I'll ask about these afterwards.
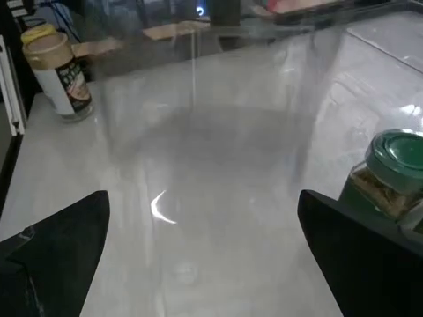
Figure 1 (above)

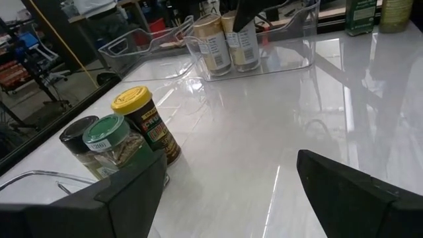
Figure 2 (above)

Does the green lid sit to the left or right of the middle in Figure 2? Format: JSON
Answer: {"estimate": "left"}
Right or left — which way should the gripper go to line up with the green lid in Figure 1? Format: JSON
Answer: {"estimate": "right"}
